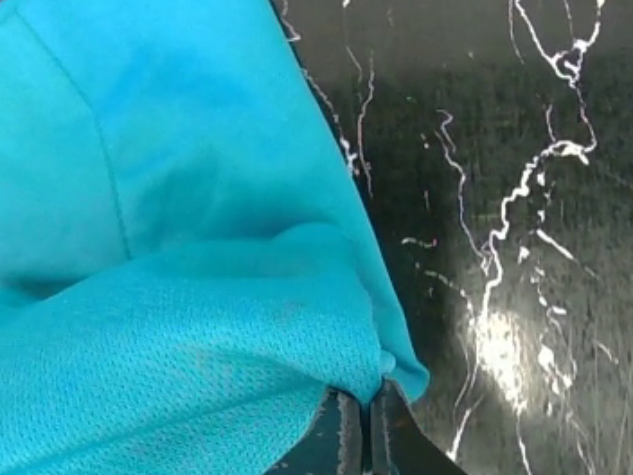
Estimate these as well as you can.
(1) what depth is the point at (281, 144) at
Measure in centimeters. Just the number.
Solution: 26.6
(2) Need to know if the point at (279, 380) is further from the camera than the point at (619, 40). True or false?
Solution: false
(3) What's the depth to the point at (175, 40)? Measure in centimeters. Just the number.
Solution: 27.4
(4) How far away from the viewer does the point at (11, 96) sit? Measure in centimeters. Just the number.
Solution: 28.3
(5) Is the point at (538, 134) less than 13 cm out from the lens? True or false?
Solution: false
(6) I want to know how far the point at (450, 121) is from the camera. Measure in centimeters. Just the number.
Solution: 27.1
